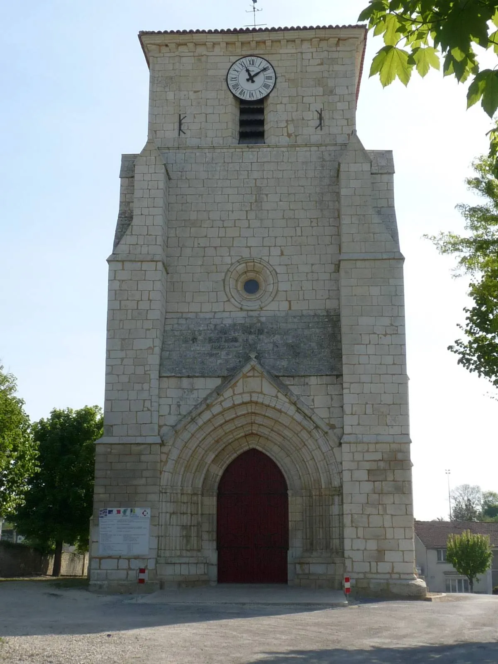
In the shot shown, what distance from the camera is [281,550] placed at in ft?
46.1

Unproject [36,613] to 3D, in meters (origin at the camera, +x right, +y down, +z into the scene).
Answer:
(-2.83, 3.75, 9.88)

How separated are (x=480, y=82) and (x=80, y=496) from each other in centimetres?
2159

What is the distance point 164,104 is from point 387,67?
12714 mm

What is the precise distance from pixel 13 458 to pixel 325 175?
1123 cm

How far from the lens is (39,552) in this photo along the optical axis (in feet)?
83.0

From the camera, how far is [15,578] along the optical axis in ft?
70.6

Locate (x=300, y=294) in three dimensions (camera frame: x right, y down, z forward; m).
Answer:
(1.03, -0.76, 14.87)

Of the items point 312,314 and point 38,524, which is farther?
point 38,524

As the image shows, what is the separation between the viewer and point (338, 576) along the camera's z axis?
13156 millimetres

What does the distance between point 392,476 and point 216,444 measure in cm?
334

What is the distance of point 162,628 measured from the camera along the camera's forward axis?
28.9ft

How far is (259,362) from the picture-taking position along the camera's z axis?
1417cm

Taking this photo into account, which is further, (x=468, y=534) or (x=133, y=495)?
(x=468, y=534)

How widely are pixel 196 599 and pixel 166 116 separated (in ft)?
32.6

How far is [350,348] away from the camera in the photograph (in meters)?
13.9

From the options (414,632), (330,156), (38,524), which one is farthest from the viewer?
(38,524)

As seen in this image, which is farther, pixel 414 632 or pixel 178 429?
pixel 178 429

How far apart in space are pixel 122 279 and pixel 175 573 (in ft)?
18.4

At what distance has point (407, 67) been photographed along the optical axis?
4.20 m

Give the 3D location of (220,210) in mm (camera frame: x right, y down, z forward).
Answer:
(-591, -2525, 15469)

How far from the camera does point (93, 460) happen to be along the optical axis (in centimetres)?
2431

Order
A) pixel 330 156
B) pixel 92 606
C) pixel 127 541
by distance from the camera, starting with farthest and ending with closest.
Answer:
pixel 330 156
pixel 127 541
pixel 92 606
